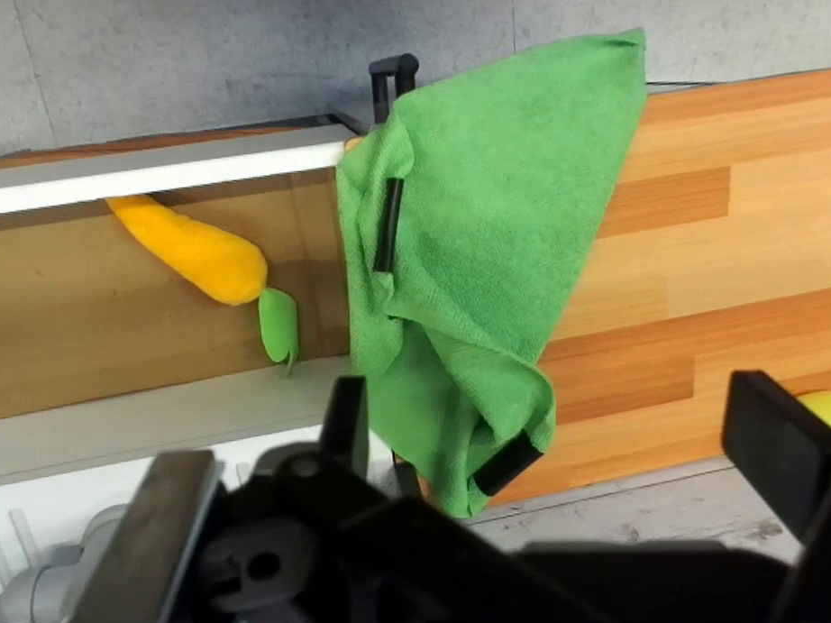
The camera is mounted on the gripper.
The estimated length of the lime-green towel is 24.2 cm.
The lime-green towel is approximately 13.6 cm in width.
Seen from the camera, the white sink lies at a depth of 34.9 cm.
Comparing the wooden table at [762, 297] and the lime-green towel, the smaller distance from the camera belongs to the lime-green towel.
